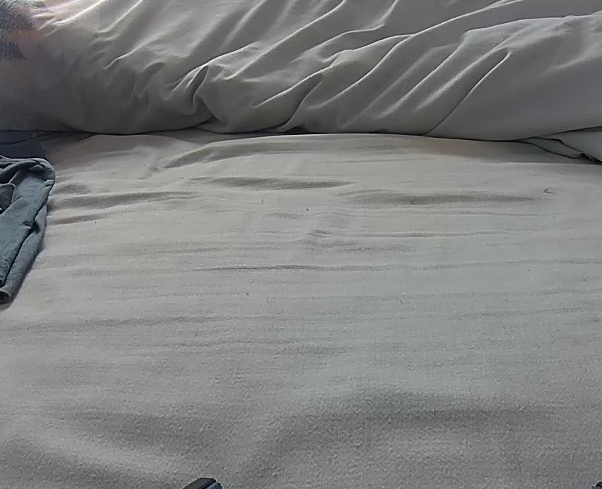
Which is further into the scene, the surface at <589, 345> or the surface at <412, 65>?
a. the surface at <412, 65> b. the surface at <589, 345>
a

Which is further into the scene, the surface at <38, 437> or the surface at <133, 124>?
a. the surface at <38, 437> b. the surface at <133, 124>
b

how far away is the surface at <335, 303> from the camera in this shot
a. 18.6 in b. 9.3 in
b

how far away is the surface at <432, 294> from the camera in this shot
a. 14.0 in b. 9.4 in c. 6.3 in d. 20.9 in
b

Next, the distance between the surface at <133, 124> and the surface at <412, 65>.
a. 99.6 in b. 12.4 in c. 49.8 in d. 24.9 in
b

